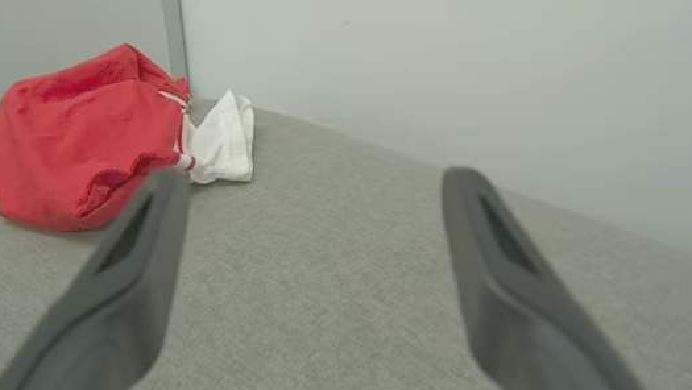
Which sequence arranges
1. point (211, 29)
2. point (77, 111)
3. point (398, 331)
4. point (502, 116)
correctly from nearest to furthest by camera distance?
1. point (398, 331)
2. point (77, 111)
3. point (502, 116)
4. point (211, 29)

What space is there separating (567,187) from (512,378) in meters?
0.608

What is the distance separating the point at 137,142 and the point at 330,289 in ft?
0.577

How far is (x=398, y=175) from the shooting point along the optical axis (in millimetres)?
504

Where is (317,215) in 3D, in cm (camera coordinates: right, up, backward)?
(-2.0, -1.3, -42.8)

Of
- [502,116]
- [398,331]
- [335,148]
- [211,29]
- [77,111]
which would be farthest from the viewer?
[211,29]

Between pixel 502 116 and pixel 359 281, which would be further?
pixel 502 116

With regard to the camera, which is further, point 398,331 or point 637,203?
point 637,203

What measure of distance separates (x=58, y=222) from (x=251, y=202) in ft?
0.408

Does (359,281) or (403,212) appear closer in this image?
(359,281)

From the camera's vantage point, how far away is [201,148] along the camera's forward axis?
478 mm

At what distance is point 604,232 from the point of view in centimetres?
44.0

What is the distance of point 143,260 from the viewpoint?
0.087 m

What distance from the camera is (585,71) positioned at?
0.600 meters

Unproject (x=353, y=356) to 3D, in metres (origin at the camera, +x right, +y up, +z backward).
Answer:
(0.003, -0.076, -0.311)

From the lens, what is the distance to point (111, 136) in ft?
1.443

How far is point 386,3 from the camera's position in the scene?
718 mm

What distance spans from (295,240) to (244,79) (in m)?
0.579

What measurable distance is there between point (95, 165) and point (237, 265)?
114mm

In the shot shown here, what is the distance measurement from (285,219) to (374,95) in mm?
386

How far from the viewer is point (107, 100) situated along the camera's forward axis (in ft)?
1.564

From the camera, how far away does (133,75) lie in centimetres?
56.0

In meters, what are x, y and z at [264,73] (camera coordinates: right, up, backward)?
(-0.117, 0.173, -0.899)
